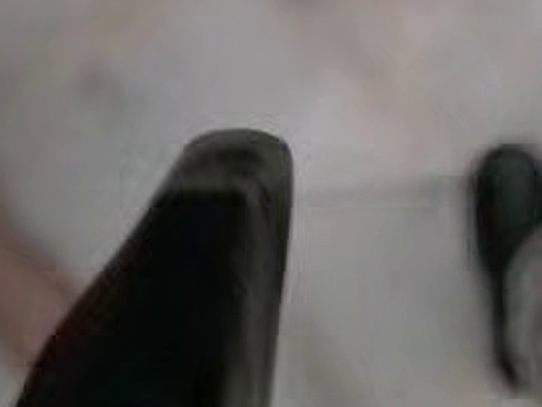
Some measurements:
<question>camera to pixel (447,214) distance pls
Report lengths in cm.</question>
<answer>Depth: 61.3cm.</answer>
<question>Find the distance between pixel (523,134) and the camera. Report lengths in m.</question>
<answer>0.590m from the camera.</answer>
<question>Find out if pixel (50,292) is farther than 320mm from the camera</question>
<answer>Yes</answer>
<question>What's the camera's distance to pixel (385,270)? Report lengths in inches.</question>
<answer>About 24.9in.</answer>
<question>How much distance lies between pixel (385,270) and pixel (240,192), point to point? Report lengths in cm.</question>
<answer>I get 56.1cm.</answer>
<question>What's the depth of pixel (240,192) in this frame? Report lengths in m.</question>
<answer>It's about 0.080m away.</answer>
